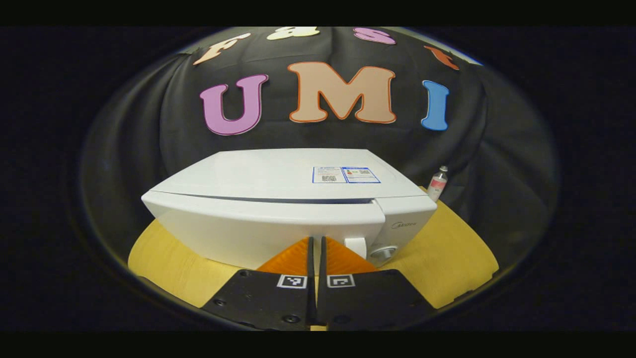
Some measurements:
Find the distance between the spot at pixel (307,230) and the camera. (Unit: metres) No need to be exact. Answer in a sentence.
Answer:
The estimated depth of the spot at pixel (307,230) from the camera is 0.14 metres.
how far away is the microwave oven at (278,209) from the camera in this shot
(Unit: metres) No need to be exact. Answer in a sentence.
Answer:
From where the picture was taken, the microwave oven at (278,209) is about 0.14 metres away.
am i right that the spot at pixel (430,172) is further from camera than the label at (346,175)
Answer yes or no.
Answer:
yes
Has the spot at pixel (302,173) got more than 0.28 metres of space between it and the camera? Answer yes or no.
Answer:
no
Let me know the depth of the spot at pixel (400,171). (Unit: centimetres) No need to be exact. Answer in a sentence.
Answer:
The spot at pixel (400,171) is at a depth of 57 centimetres.
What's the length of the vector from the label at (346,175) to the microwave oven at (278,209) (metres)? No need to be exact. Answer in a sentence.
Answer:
In the real scene, the label at (346,175) and the microwave oven at (278,209) are separated by 0.11 metres, point to point.
